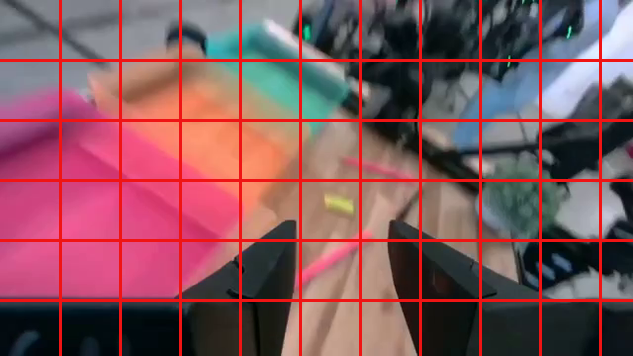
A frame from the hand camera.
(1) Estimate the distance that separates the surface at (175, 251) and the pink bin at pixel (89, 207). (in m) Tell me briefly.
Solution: Just about 0.104 m.
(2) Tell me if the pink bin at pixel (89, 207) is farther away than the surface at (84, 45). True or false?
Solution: false
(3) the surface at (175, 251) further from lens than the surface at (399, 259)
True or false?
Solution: true
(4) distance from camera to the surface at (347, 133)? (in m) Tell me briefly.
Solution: That's 0.674 m.
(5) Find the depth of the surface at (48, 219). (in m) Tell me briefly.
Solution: Approximately 0.323 m.
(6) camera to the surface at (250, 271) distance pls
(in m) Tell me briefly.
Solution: I'd say 0.068 m.
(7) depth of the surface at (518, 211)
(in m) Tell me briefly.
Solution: Approximately 0.602 m.
